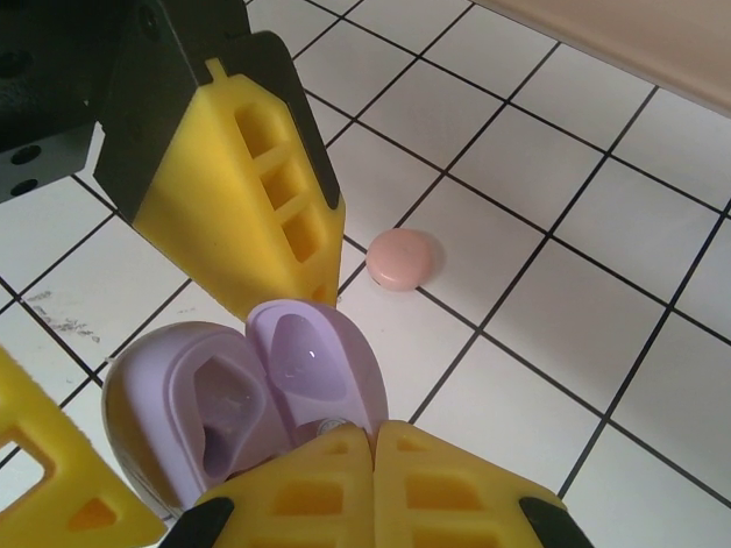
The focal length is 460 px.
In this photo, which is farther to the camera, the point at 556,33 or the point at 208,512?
the point at 556,33

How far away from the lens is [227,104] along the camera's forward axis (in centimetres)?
8.5

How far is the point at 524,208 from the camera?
0.374 metres

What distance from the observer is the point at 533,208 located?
14.69 inches

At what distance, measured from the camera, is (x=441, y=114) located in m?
0.420

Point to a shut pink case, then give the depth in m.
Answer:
[402,260], 0.339 m

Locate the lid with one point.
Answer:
[306, 357]

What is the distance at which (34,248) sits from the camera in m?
0.378

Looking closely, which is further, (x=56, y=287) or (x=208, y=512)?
(x=56, y=287)

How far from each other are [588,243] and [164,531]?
35.6 centimetres

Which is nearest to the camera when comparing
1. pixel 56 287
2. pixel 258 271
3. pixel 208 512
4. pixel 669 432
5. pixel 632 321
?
pixel 208 512

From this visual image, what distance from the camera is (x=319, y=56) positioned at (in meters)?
0.459

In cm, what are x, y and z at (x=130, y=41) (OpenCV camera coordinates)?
(-4.5, -4.5, 8.8)

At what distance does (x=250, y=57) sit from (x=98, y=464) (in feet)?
0.250

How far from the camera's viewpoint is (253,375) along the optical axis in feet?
0.283

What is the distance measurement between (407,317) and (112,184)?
24.6 centimetres

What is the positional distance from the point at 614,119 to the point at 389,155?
20.4cm

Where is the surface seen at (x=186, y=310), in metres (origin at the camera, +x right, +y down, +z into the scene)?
(-0.136, 0.028, 0.349)

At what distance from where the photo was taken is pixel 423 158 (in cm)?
39.9
